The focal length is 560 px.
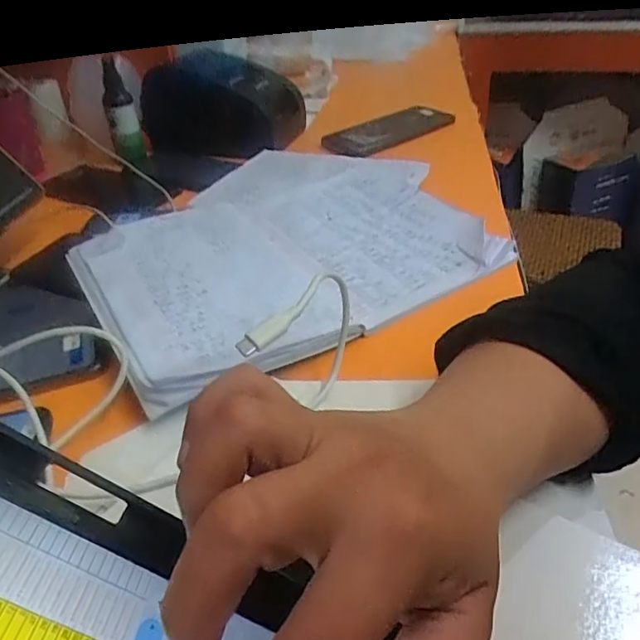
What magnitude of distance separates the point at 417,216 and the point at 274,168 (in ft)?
0.682

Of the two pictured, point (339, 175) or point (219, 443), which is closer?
point (219, 443)

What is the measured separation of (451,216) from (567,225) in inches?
32.46

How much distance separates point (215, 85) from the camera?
68.8 centimetres

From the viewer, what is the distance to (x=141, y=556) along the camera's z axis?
187 mm

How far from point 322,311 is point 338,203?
176 mm

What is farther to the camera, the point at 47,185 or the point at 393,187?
the point at 47,185

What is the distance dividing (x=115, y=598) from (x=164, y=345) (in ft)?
0.721

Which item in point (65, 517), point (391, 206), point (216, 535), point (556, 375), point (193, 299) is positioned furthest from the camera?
point (391, 206)

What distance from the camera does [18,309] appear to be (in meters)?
0.442

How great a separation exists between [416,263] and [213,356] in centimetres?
19.2

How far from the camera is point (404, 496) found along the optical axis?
0.532 ft

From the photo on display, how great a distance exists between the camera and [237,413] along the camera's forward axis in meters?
0.158

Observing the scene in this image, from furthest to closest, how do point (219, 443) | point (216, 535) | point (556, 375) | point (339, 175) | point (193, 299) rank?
point (339, 175) → point (193, 299) → point (556, 375) → point (219, 443) → point (216, 535)

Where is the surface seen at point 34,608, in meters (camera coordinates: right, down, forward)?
(-0.080, 0.081, 0.159)

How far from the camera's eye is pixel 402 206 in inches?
20.80

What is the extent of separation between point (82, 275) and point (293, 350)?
0.190 m

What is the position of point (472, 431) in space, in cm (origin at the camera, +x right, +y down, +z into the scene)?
(6.0, 4.4, 22.5)

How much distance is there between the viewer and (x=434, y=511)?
0.162m

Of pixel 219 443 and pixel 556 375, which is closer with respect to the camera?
pixel 219 443

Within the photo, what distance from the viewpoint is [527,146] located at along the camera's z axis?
127.2cm

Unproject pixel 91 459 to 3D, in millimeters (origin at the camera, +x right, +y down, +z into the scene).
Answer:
(-135, 82, 333)

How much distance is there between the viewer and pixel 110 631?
16.8 cm
